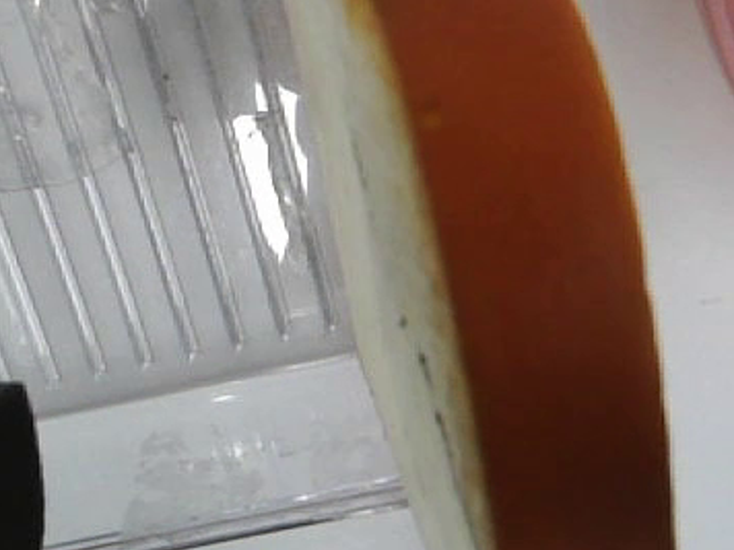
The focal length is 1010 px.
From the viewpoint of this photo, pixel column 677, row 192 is 22.7cm away.
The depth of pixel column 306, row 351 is 24.1cm.
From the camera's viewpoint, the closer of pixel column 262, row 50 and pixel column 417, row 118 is pixel column 417, row 118.
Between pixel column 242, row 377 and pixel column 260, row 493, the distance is 4.2cm.
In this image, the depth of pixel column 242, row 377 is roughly 24.4cm.
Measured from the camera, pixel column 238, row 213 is 22.7cm away.
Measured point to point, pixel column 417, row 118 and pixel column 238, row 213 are 14.5cm apart.
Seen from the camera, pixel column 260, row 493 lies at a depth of 20.7cm.
